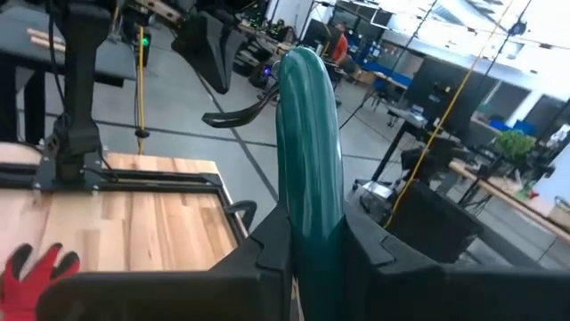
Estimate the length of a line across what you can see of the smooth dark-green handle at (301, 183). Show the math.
Real size ≈ 2.1 cm
Edges: (278, 185), (342, 182)
Apparent size = √((342 − 278)² + (185 − 182)²) = 64 px
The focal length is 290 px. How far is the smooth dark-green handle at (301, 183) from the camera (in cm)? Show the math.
Distance from the camera = focal length × real size ÷ apparent size = 290 × 2.1 ÷ 64 = 9.5 cm
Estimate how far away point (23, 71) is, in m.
0.950
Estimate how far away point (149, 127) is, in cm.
285.8
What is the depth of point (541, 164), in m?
2.524
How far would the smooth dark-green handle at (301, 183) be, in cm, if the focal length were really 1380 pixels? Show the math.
Distance from the camera = focal length × real size ÷ apparent size = 1380 × 2.1 ÷ 64 = 45.3 cm
